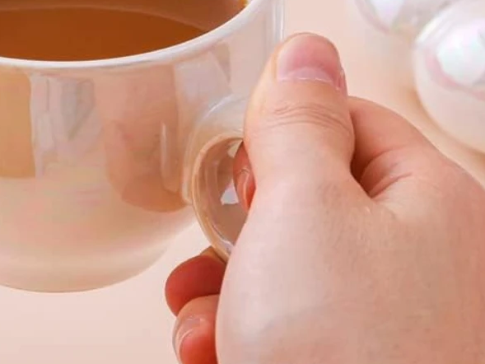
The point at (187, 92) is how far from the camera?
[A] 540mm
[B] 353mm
A
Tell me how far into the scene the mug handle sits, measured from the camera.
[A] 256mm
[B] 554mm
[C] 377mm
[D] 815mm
B
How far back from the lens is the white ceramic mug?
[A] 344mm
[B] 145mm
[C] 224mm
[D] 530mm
D
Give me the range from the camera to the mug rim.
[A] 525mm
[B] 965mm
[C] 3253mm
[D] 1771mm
A
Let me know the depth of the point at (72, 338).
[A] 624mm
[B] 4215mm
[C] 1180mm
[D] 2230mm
A
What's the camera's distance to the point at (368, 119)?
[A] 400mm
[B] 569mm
B
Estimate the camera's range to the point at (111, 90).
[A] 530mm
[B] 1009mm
A
